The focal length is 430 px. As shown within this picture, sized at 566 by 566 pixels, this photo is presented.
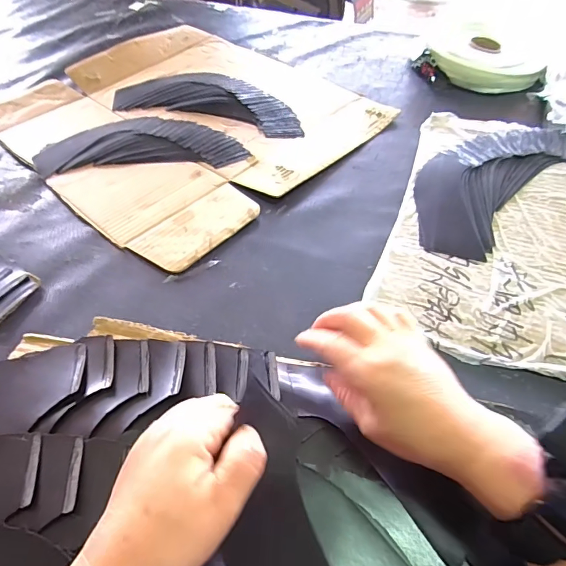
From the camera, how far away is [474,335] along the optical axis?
36.8 cm

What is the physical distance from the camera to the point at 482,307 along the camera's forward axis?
38.3 centimetres

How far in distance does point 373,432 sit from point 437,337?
5.59 inches

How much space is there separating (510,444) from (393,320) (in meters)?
0.10

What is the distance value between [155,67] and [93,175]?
279 mm

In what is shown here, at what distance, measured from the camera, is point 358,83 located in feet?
2.17

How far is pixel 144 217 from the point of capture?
474 millimetres

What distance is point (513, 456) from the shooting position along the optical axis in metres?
0.23

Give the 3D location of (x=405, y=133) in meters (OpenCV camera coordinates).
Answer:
(0.161, -0.198, 0.569)

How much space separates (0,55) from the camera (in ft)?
2.51

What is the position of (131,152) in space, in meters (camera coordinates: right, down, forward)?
(-0.193, -0.166, 0.552)

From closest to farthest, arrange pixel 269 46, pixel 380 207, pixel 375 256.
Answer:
pixel 375 256 → pixel 380 207 → pixel 269 46

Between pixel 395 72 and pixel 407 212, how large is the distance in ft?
1.09

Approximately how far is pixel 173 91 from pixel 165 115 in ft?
0.19

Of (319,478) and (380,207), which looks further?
(380,207)

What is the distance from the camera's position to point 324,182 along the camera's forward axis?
50.9 cm

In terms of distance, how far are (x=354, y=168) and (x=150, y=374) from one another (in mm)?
340

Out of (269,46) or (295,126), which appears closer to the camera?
(295,126)

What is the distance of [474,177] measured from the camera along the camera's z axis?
1.548 ft

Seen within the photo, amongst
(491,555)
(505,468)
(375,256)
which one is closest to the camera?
(505,468)

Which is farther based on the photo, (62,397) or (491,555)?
(62,397)

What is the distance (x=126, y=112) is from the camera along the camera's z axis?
628mm

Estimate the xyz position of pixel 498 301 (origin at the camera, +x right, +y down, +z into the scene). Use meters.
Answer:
(0.193, 0.017, 0.387)
